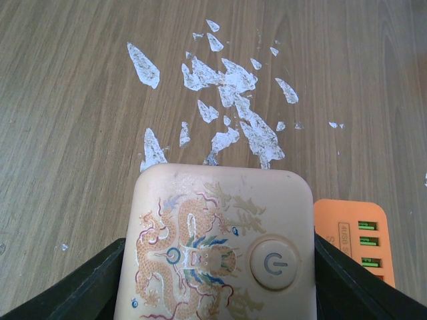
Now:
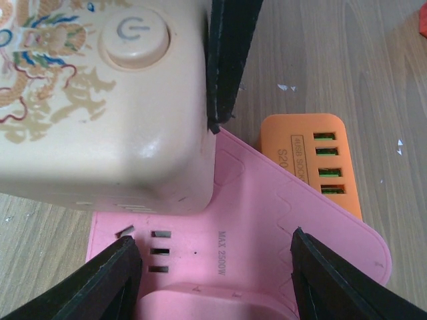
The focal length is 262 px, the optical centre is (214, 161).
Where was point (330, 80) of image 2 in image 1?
[371, 116]
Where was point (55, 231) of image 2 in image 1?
hidden
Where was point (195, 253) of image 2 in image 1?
hidden
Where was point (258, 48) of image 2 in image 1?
[313, 86]
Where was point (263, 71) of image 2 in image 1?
[317, 109]
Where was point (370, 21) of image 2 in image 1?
[406, 54]
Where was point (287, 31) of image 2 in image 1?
[336, 68]
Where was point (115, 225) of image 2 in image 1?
hidden
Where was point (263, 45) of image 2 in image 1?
[316, 83]
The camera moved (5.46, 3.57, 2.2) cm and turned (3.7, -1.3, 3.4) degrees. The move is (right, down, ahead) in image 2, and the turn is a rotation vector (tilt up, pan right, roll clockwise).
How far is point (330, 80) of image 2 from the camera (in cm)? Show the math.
In image 1: (371, 116)
Lens distortion: small
With the camera's turn undone = (371, 116) rotated by (-3.7, 1.3, -3.4) degrees = (375, 123)
Shift in x = 375 − 330 = 45 px
Pixels from centre = 375 − 214 = 161 px
Depth = (focal length × move right − pixels from centre × move ahead) ÷ shift = (262 × 5.46 − 161 × 2.2) ÷ 45 = (1430.52 − 354.2) ÷ 45 = 1076.32 ÷ 45 = 23.9 cm
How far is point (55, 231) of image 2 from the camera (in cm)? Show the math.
In image 1: hidden, so can't triangulate
Estimated depth ≈ 12.5 cm
